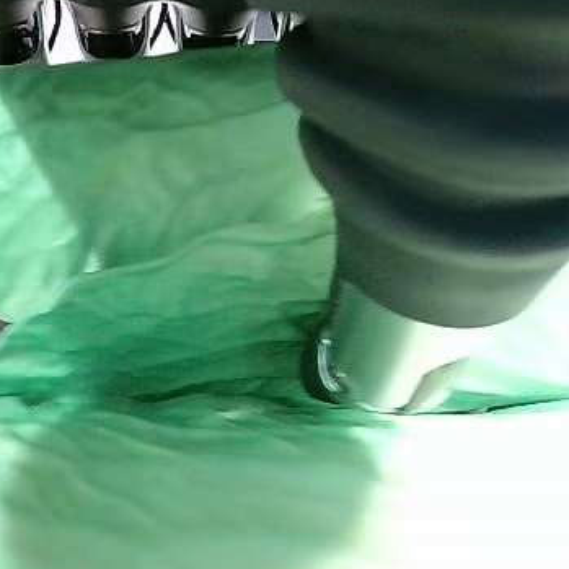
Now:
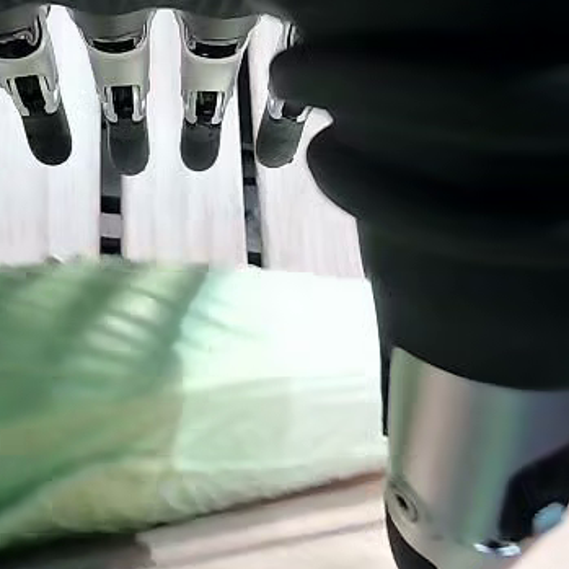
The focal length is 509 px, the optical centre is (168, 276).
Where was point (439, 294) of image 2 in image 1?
on the gripper
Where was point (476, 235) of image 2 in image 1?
on the gripper
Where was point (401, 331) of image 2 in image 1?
on the gripper
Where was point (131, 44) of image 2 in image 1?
on the gripper
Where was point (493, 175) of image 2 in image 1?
on the gripper
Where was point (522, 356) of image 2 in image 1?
on the gripper
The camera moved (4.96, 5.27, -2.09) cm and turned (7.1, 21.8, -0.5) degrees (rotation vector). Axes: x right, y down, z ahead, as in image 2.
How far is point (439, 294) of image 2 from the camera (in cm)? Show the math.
In image 1: it moves with the camera, so can't triangulate
Estimated depth: about 6.4 cm
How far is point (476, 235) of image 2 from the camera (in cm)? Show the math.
In image 1: it moves with the camera, so can't triangulate
Estimated depth: about 5.5 cm
